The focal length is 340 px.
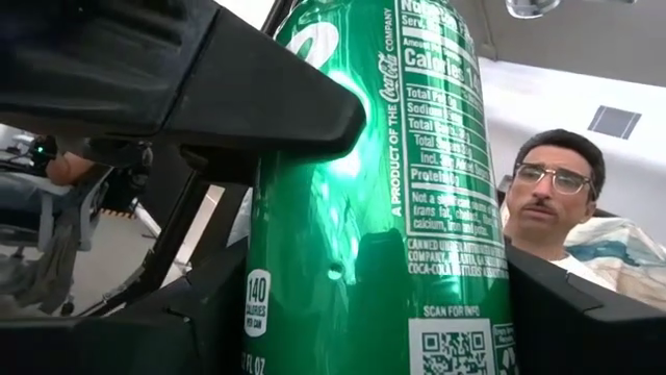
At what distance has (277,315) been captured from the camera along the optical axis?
72 millimetres

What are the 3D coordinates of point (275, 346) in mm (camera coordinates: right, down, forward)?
(-12, 32, 69)

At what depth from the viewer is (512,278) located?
7.9cm

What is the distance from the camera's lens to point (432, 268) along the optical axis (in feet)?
0.23

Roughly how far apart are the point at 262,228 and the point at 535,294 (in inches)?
2.48

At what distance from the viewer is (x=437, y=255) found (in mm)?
71

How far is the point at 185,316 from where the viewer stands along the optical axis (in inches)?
2.34

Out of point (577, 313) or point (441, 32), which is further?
point (441, 32)

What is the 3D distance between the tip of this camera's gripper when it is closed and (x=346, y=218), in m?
0.04

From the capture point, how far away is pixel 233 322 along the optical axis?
0.261 feet

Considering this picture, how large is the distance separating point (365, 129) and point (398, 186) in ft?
0.05

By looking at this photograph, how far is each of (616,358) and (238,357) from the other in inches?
2.98

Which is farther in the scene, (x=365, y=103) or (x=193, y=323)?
(x=365, y=103)

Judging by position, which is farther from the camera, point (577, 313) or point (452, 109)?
point (452, 109)

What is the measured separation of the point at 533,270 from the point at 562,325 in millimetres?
14

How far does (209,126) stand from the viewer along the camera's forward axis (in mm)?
78

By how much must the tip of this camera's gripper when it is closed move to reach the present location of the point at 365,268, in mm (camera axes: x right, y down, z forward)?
(-4, -3, -40)

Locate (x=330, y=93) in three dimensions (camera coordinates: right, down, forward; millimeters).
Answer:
(-1, -22, 78)

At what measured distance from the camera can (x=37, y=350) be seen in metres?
0.04

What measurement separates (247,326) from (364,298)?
2.8 centimetres

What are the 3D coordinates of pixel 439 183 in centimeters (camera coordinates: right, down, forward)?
(2.4, -0.1, 7.7)

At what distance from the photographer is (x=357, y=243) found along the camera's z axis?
7.1 cm

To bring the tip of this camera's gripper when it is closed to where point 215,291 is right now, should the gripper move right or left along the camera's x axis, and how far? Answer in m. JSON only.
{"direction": "left", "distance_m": 0.035}

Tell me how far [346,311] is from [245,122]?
47 millimetres
